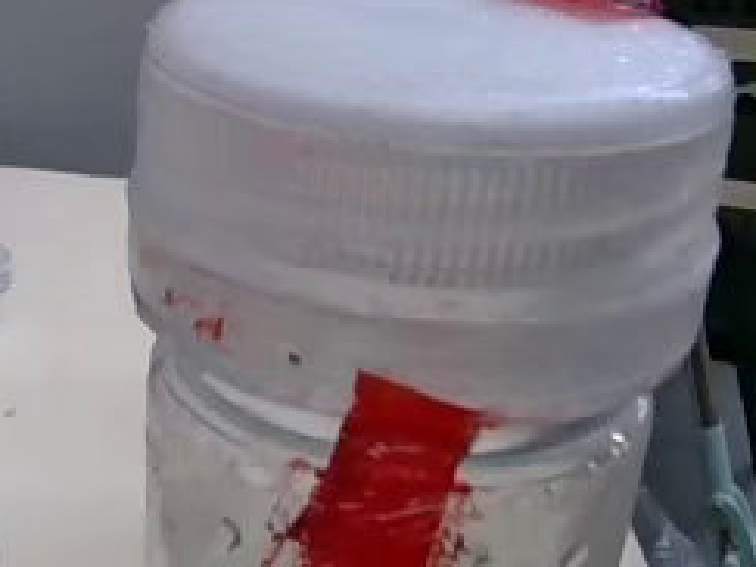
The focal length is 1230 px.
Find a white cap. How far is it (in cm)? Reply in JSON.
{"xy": [424, 182], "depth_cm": 6.2}
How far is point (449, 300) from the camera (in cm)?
6.5
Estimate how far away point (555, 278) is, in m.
0.066
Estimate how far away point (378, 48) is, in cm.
6.8
